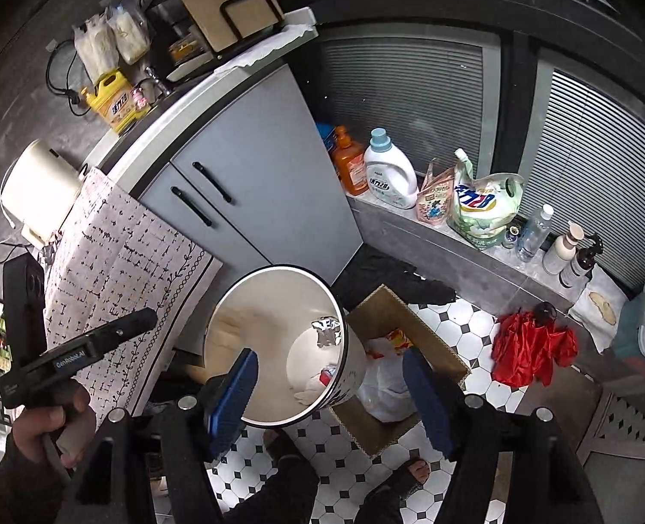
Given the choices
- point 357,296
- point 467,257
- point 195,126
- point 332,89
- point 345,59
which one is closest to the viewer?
point 195,126

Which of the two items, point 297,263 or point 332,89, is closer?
point 332,89

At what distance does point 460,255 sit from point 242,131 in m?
0.68

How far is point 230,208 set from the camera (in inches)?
21.44

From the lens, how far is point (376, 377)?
0.79 metres

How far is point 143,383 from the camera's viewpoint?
0.46 m

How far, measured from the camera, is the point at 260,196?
0.59 meters

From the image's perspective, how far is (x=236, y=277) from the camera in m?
0.64

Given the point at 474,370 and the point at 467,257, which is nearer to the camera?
the point at 467,257

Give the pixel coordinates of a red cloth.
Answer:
(531, 348)

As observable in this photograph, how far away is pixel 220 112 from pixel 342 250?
67.0 centimetres

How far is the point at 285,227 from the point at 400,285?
0.53 m

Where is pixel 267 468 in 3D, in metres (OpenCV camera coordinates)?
(-0.238, 0.859, 0.844)

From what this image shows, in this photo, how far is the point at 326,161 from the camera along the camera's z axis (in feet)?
2.33

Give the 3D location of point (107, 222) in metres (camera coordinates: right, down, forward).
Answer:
(-0.356, -0.073, 0.329)

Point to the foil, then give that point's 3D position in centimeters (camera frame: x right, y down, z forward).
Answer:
[327,330], at (0.9, 14.0, 52.8)

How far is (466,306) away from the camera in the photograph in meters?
0.91

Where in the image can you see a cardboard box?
(397, 351)

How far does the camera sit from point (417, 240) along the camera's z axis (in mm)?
832
